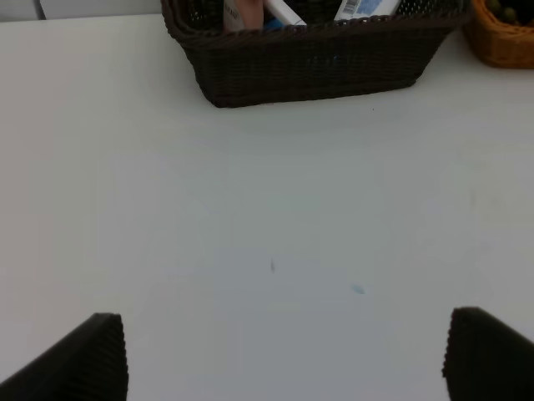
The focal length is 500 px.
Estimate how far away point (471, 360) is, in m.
0.108
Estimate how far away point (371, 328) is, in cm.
38.8
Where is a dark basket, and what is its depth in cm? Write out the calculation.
Location: (313, 58)
Edges: (185, 53), (434, 53)
Apparent size = 434 - 185 = 249 px
Physical size ≈ 24.1 cm
Depth = focal length × physical size / apparent size = 500 × 24.1 / 249 = 48.4 cm
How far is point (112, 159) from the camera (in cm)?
48.3
